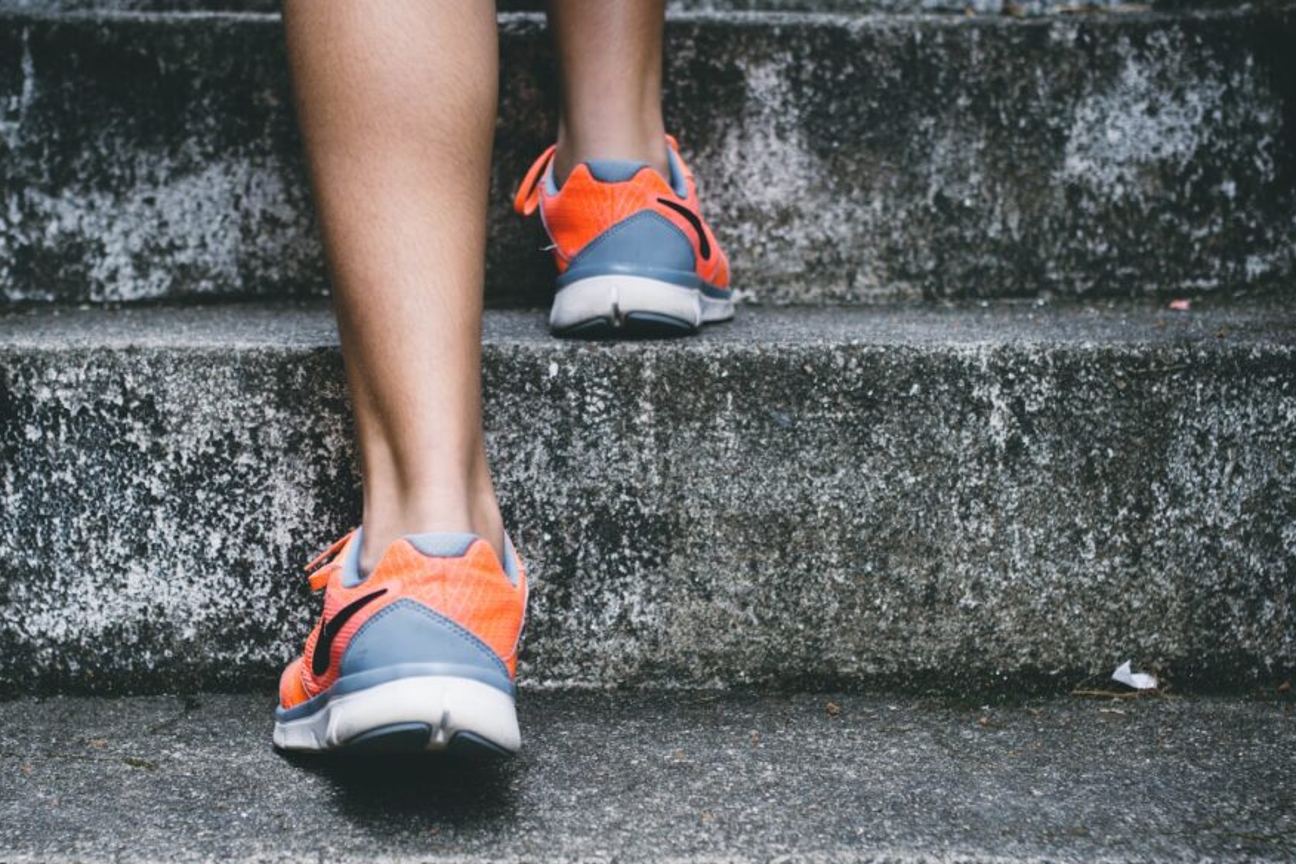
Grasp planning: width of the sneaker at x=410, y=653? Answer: Something like 0.111m.
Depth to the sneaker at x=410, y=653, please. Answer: Its depth is about 0.598m.
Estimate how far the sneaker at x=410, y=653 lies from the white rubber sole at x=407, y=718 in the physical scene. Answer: The distance is about 0.028m.
